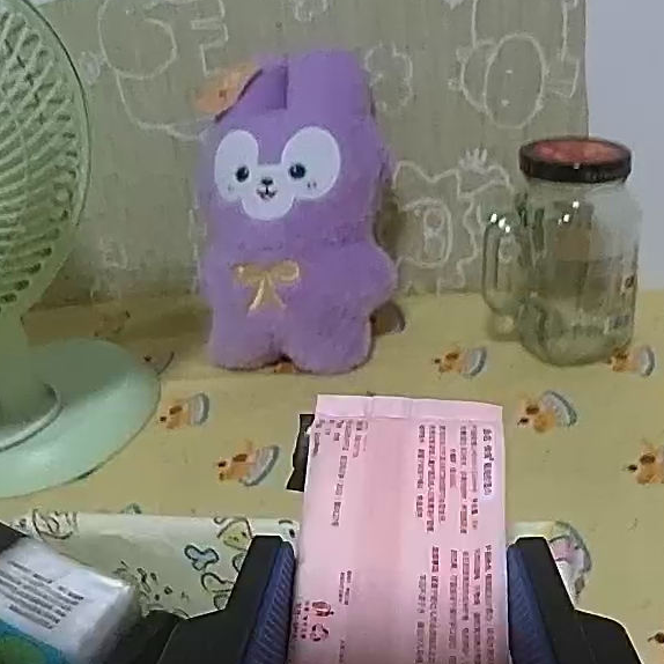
Suppose the robot wants the cartoon-print fabric basket near (182, 565) dead centre in its view. Should it rotate the camera left or right? Left
To drag the cartoon-print fabric basket near (182, 565) away from the centre of the photo, which way should it be pulled, left or right? Left
